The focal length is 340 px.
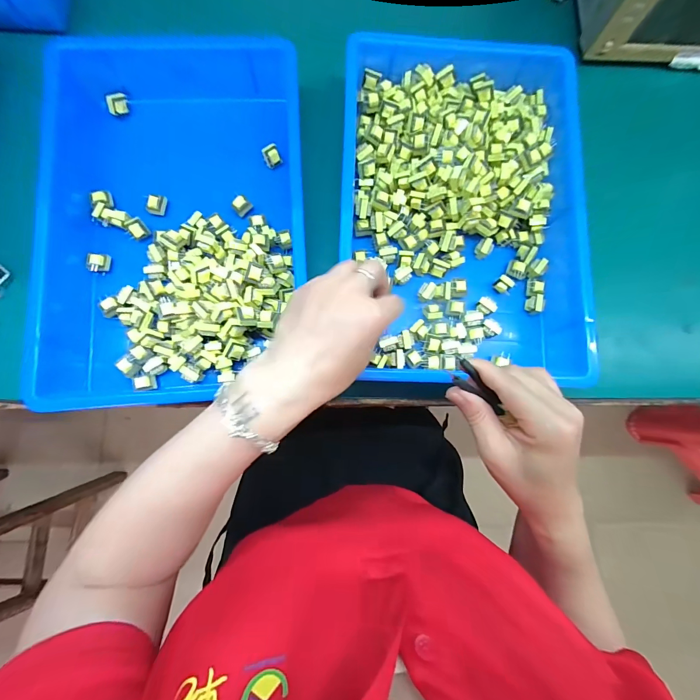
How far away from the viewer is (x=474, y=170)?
35.4 centimetres

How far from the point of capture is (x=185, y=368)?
0.341 metres

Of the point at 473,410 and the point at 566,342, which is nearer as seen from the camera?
the point at 473,410

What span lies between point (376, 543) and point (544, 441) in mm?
136

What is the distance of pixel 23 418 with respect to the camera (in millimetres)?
1002

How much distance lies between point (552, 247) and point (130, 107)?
49.8 cm

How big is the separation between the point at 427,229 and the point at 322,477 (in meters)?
0.371

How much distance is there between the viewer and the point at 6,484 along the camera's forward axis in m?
0.980

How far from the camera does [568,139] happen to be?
361 mm

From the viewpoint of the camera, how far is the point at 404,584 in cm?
20.6

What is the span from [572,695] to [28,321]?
17.64 inches

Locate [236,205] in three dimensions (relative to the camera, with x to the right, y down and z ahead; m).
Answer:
(-0.124, -0.157, 0.371)

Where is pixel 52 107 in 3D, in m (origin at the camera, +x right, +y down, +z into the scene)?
(-0.285, -0.232, 0.327)

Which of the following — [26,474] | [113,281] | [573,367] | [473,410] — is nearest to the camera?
[473,410]

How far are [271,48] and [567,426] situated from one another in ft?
1.442

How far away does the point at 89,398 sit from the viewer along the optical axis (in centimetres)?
33.8

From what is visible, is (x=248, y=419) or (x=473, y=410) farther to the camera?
(x=473, y=410)

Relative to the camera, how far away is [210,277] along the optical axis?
34.4 cm

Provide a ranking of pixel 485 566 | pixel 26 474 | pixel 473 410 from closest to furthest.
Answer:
1. pixel 485 566
2. pixel 473 410
3. pixel 26 474

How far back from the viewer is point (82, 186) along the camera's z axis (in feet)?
1.157

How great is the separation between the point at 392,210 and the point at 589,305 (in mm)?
218

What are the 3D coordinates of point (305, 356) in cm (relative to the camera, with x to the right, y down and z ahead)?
(-3.0, 0.5, 22.9)

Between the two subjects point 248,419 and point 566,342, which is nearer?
point 248,419
